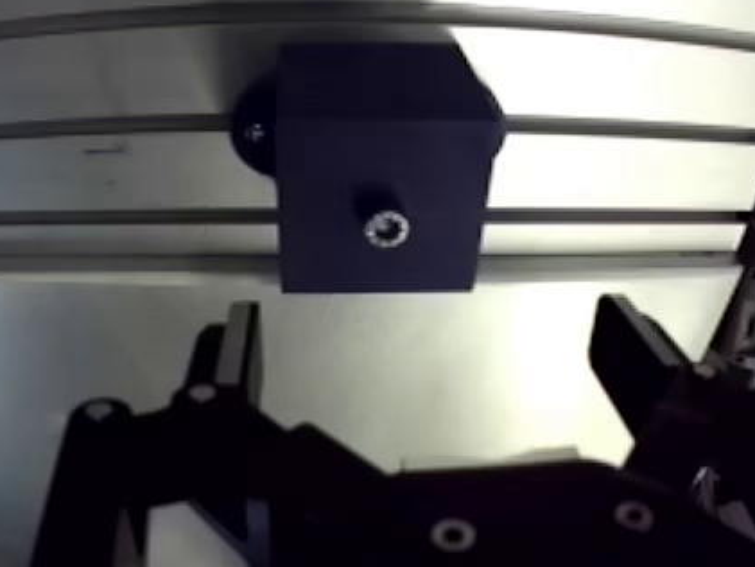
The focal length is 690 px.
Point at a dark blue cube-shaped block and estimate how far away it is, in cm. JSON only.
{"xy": [377, 180], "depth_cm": 23.3}
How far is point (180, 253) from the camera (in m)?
0.343
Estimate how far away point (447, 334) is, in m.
0.362
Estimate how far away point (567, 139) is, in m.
0.300
